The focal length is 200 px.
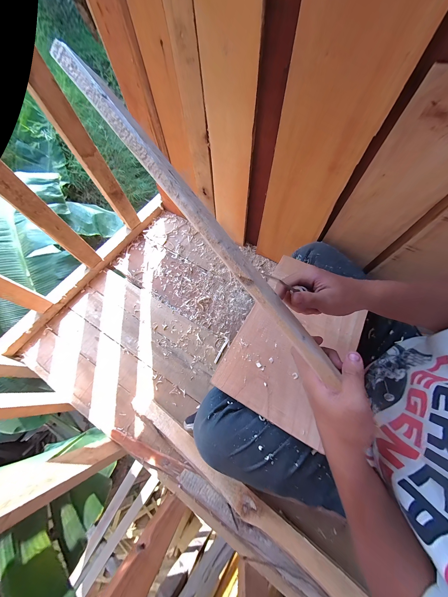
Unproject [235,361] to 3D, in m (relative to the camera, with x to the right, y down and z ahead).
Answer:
(0.021, 0.116, 0.371)

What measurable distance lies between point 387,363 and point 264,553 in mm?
460

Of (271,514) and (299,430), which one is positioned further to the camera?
(271,514)

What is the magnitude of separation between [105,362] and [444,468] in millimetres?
707

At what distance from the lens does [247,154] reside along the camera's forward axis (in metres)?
0.46

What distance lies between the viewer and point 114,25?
39.9 centimetres

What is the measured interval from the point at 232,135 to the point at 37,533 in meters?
1.06

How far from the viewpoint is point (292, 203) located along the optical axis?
19.42 inches

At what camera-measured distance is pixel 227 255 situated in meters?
0.20

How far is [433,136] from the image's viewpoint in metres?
0.29

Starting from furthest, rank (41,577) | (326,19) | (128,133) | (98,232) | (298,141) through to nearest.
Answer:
1. (98,232)
2. (41,577)
3. (298,141)
4. (326,19)
5. (128,133)

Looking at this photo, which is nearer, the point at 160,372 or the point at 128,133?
the point at 128,133

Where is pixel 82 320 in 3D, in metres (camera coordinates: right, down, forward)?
(-0.469, 0.073, 0.667)

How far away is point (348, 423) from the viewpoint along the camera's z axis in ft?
0.65

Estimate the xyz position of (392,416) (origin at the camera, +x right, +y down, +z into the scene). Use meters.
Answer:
(0.247, 0.173, 0.294)

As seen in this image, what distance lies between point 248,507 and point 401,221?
0.66 m

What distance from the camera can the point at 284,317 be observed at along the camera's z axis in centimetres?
21.4

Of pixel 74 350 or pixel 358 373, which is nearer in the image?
pixel 358 373

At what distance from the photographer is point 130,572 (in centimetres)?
27.4

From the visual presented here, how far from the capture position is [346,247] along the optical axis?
519 millimetres

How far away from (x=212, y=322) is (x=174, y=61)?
1.976 feet

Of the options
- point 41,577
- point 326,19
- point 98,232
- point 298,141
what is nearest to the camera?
point 326,19

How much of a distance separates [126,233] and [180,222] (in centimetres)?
21.2
